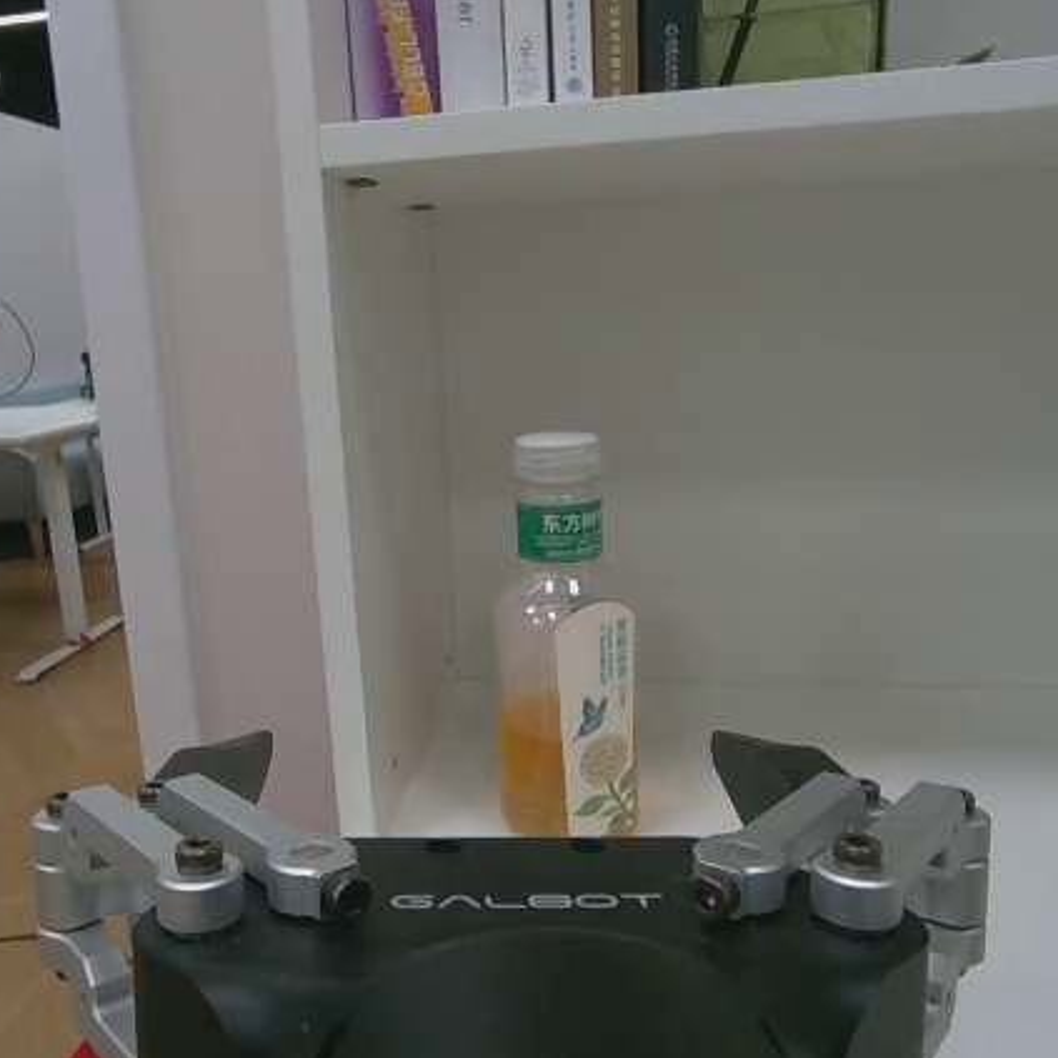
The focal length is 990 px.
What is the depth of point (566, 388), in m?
0.658
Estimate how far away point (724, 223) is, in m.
0.616
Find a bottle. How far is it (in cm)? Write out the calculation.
Pixel: (566, 639)
Edge pixels: (496, 635), (631, 632)
Apparent span = sqrt((631 - 496)^2 + (635 - 632)^2) = 135 px
Actual span ≈ 6.4 cm
Distance = focal length * actual span / apparent span = 990 * 6.4 / 135 = 46.9 cm
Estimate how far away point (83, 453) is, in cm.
406.0
